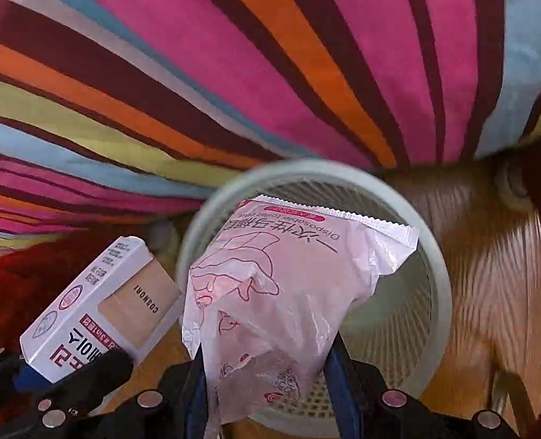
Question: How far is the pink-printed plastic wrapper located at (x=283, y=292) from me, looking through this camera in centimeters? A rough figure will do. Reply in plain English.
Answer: Its depth is about 10 cm.

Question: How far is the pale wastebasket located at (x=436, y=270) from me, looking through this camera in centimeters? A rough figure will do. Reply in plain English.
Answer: Its depth is about 21 cm.

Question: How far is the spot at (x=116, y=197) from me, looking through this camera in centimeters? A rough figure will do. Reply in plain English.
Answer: Its depth is about 26 cm.

